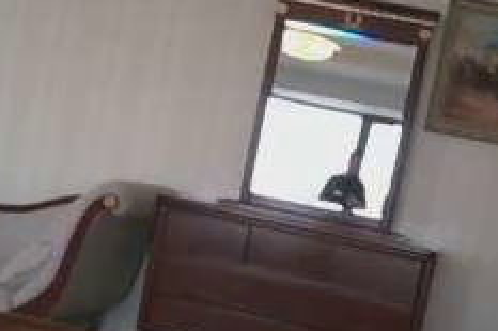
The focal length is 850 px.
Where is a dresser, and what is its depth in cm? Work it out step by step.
Location: (270, 285)
Opposite edges: (150, 259), (421, 318)
Size in the image = √((421 - 150)² + (318 - 259)²) = 277 px
Physical size ≈ 111.3 cm
Distance from the camera = focal length × physical size / size in the image = 850 × 111.3 / 277 = 341.5 cm
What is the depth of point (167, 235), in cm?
339.0
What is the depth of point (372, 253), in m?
3.309
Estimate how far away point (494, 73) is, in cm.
366.1
